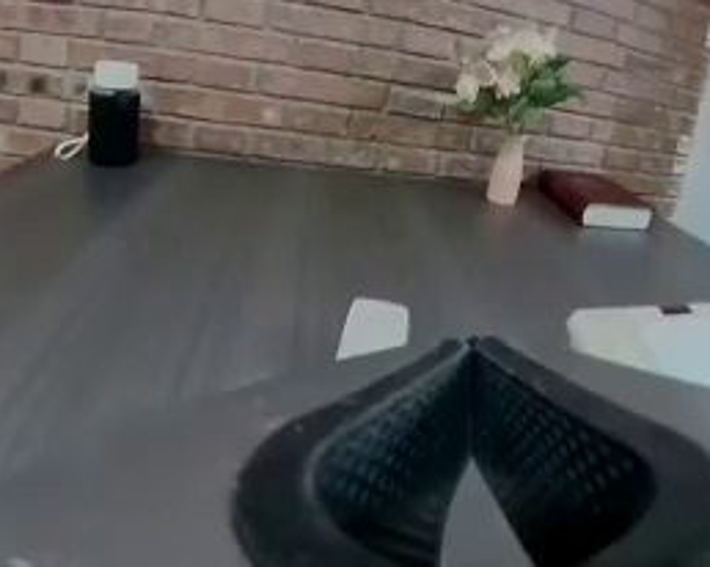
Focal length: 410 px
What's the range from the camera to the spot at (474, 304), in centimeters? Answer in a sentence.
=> In camera coordinates, the spot at (474, 304) has a depth of 44.0 cm.
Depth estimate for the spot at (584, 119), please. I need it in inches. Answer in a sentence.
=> The distance between the lens and the spot at (584, 119) is 30.1 in.
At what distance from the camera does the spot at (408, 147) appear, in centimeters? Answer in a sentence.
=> The range from the camera to the spot at (408, 147) is 77.4 cm.
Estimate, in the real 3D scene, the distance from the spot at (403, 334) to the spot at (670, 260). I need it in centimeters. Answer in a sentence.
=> The vector from the spot at (403, 334) to the spot at (670, 260) has a length of 51.2 cm.
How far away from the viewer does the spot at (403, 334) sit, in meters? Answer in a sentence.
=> From the viewpoint of this photo, the spot at (403, 334) is 0.319 m away.
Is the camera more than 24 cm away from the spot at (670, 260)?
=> Yes
